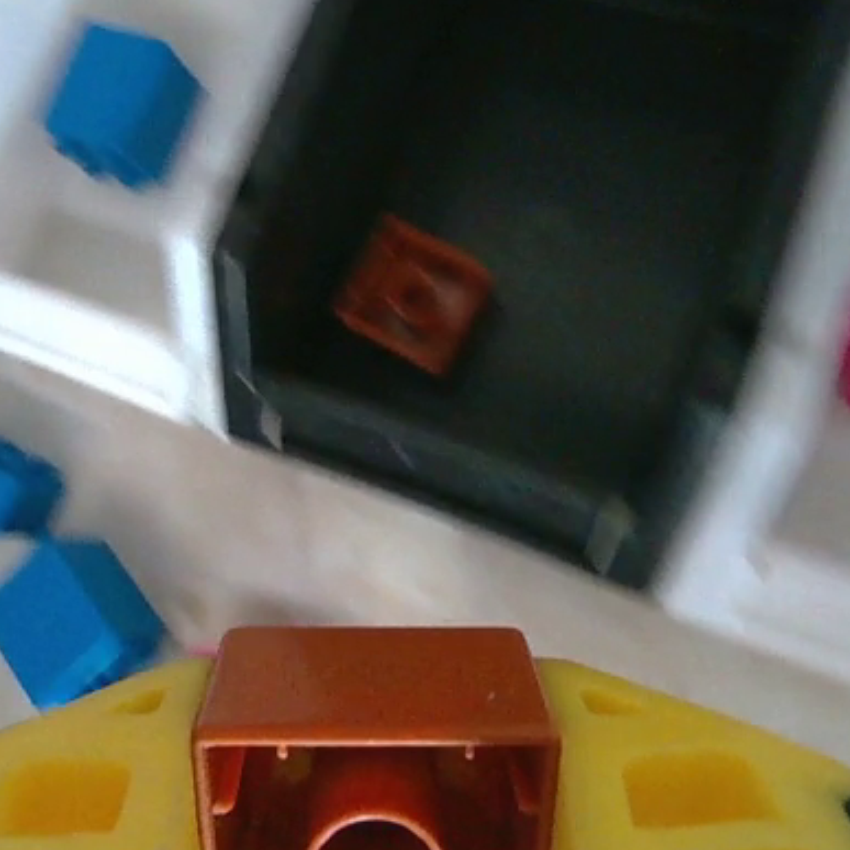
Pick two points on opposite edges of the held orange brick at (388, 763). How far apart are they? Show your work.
Actual size ≈ 2.9 cm
Endpoints: (196, 763), (556, 763)
Size in the image = 556 - 196 = 360 px
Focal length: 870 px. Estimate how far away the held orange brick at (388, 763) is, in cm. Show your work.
Depth = focal length × actual size / size in the image = 870 × 2.9 / 360 = 7.0 cm
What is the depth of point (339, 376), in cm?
26.4
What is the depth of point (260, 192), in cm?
19.9
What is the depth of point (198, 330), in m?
0.220
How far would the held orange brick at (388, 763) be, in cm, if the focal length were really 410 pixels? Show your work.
Depth = focal length × actual size / size in the image = 410 × 2.9 / 360 = 3.3 cm
